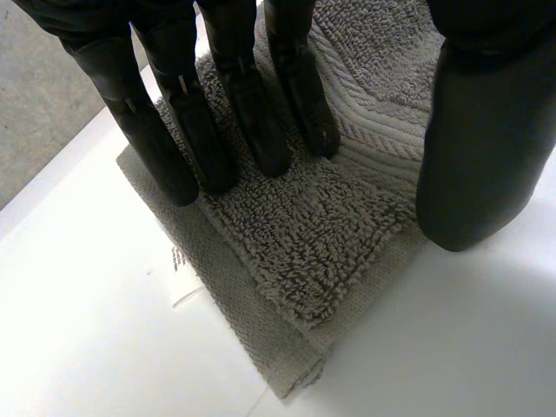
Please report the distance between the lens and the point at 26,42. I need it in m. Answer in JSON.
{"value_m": 0.452}

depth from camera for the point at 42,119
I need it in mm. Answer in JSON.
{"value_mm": 487}

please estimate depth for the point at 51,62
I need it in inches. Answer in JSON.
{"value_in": 18.6}

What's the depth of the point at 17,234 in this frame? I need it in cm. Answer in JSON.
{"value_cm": 32.7}

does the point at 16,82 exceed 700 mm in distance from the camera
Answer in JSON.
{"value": false}

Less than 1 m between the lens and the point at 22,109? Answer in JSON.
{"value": true}

